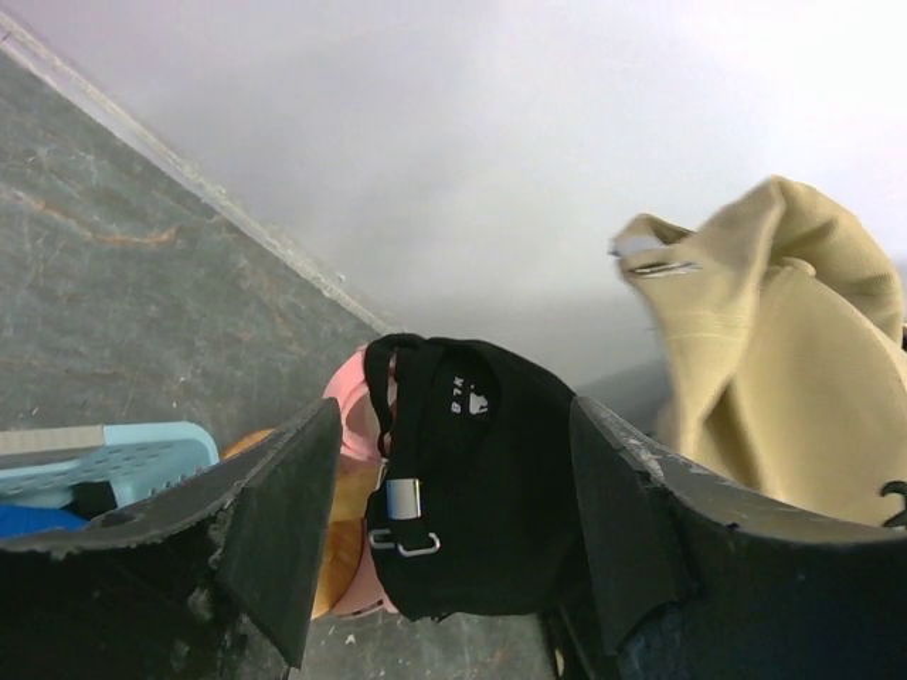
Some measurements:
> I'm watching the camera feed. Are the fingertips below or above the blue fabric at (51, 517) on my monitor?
Above.
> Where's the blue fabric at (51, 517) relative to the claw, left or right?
Left.
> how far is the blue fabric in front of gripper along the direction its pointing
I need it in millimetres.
39 millimeters.
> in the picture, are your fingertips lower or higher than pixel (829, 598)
Higher.
